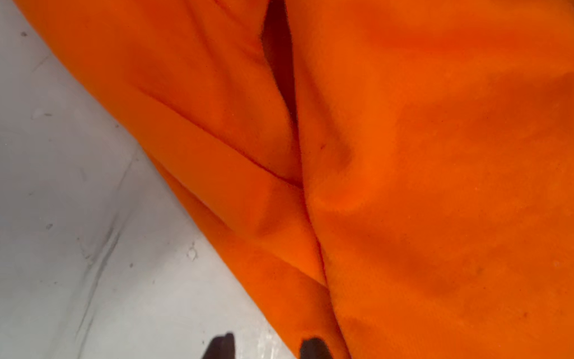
Q: How far back from the lens is point (240, 220) in m? Round it. Digits only.
A: 0.12
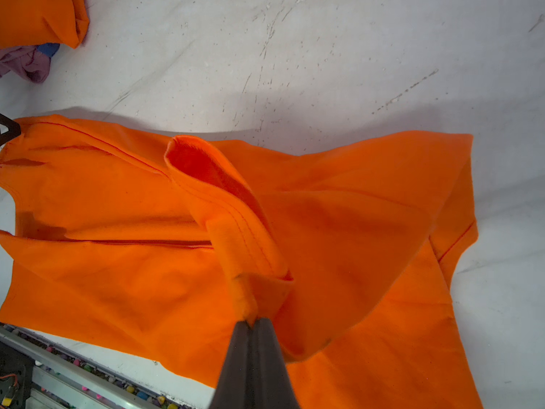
Q: How far back from the lens is point (502, 71) in m? Round it. Digits only.
A: 0.19
